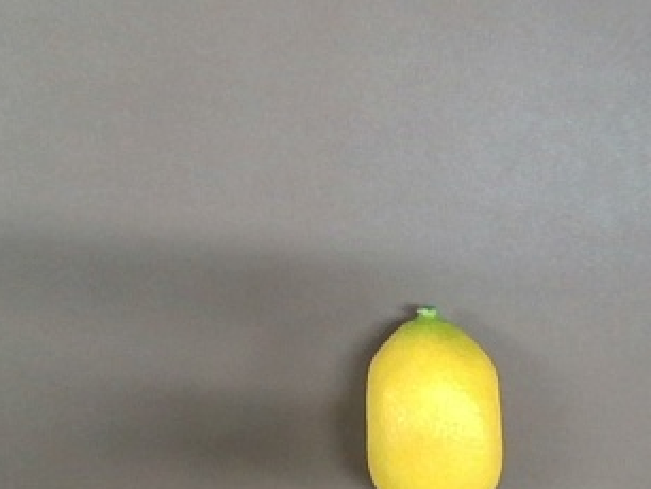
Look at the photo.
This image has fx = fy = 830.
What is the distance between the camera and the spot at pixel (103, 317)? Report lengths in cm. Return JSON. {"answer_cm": 39.4}
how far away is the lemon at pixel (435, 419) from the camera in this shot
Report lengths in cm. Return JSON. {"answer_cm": 32.5}
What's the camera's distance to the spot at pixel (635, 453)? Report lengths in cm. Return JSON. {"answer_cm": 36.9}
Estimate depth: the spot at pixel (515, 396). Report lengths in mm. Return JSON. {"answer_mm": 374}
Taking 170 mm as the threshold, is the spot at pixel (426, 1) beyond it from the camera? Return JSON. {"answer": true}
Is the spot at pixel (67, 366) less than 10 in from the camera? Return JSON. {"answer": false}
